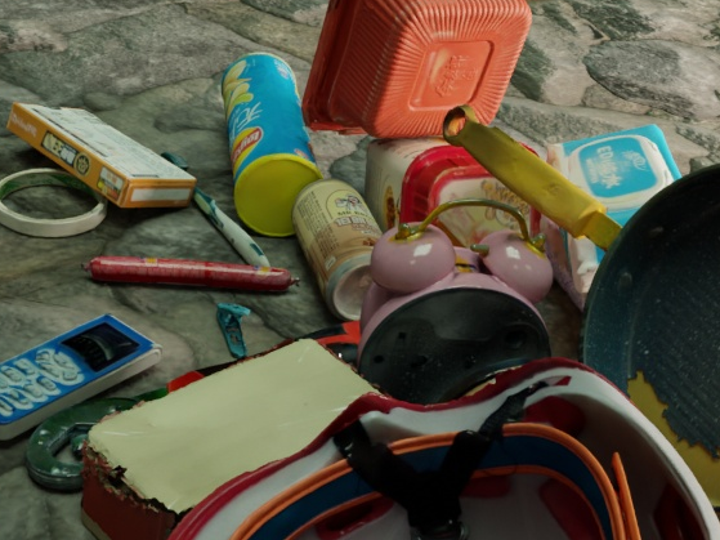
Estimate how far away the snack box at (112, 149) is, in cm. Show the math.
Edges: (13, 103), (183, 206)
Actual size across the line of sight: about 16.0 cm
Apparent size = sqrt((183 - 13)^2 + (206 - 103)^2) = 199 px
Focal length: about 1180 px
Depth = focal length * actual size / apparent size = 1180 * 16.0 / 199 = 94.9 cm
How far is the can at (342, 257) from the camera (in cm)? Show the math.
Edges: (302, 188), (358, 318)
Actual size across the line of sight: about 10.3 cm
Apparent size = sqrt((358 - 302)^2 + (318 - 188)^2) = 142 px
Depth = focal length * actual size / apparent size = 1180 * 10.3 / 142 = 85.6 cm
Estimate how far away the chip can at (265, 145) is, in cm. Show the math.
Edges: (261, 52), (284, 236)
Actual size across the line of sight: about 15.5 cm
Apparent size = sqrt((284 - 261)^2 + (236 - 52)^2) = 185 px
Depth = focal length * actual size / apparent size = 1180 * 15.5 / 185 = 98.9 cm
